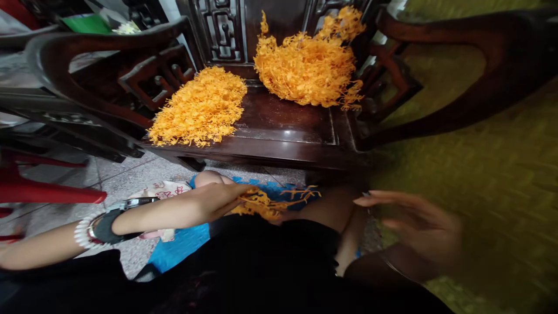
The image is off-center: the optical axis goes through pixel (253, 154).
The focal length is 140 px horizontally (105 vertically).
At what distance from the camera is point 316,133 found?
15.22 inches

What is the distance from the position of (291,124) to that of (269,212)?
1.065 ft

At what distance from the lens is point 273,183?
2.082 ft

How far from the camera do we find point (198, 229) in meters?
0.531

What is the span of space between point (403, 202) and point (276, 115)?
0.382 meters

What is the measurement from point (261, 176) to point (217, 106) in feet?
1.460

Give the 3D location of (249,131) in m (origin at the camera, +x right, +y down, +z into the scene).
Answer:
(-0.012, -0.090, 0.406)

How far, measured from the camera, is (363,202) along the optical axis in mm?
178

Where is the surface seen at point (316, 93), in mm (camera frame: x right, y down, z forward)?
(186, -236, 403)

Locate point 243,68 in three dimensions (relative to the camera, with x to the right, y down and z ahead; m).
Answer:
(-0.042, -0.466, 0.560)

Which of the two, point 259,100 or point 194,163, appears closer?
point 259,100

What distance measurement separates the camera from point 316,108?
1.493 ft

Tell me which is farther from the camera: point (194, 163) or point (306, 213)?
point (194, 163)

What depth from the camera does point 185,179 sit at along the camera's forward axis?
68.1 centimetres

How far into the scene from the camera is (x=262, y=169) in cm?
68.8

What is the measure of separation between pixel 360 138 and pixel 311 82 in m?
0.254

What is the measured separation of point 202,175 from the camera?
558 millimetres

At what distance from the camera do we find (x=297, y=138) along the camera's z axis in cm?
38.4

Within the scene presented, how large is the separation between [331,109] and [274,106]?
184 mm

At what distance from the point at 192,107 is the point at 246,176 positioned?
0.447 metres
